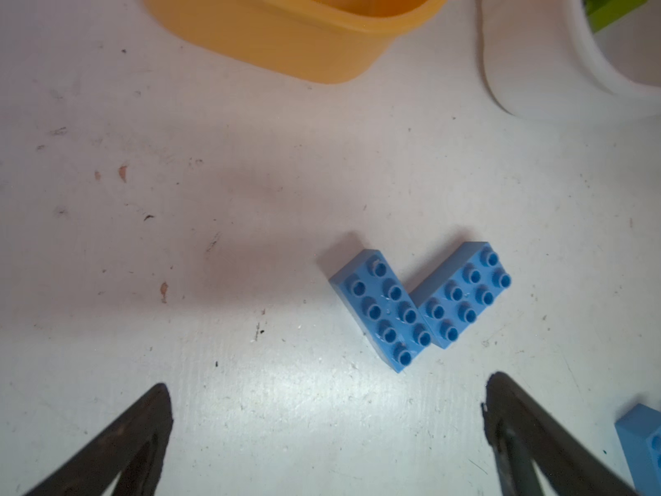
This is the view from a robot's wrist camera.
Pushed sideways the short way to the frame's border, which border does the light blue brick seen at (471, 276) hit, right or left?

right

If you read the photo like a line of English text, does the light blue brick seen at (471, 276) come after or before the middle?

after

